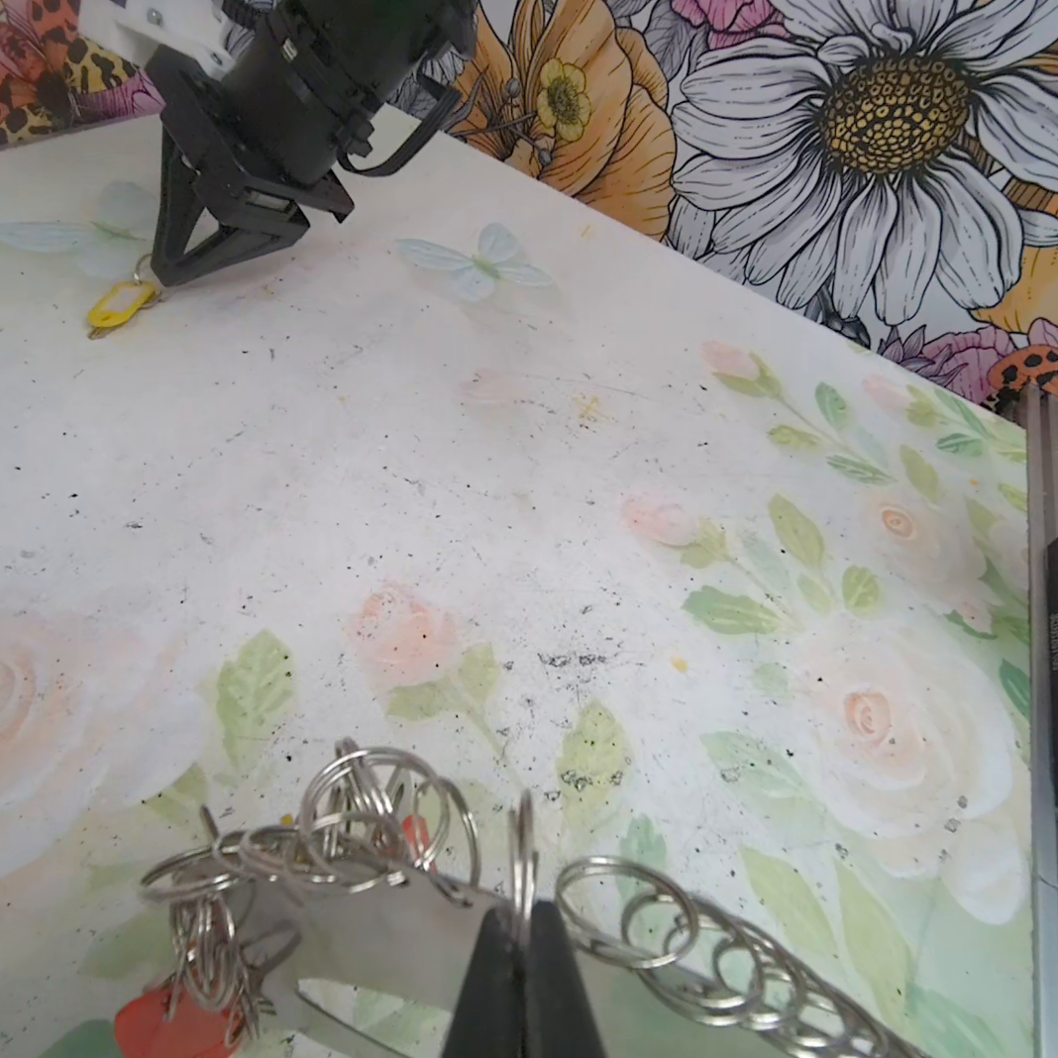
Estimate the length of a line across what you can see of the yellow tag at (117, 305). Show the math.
Physical size ≈ 4.3 cm
Edges: (91, 326), (149, 282)
Apparent size = √((149 - 91)² + (326 - 282)²) = 73 px
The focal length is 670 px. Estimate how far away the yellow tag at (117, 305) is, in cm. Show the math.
Distance = focal length · physical size / apparent size = 670 · 4.3 / 73 = 39.5 cm
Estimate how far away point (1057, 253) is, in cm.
53.0
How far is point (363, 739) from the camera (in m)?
0.258
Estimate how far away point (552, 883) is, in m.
0.241
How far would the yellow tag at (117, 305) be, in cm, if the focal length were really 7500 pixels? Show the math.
Distance = focal length · physical size / apparent size = 7500 · 4.3 / 73 = 441.8 cm
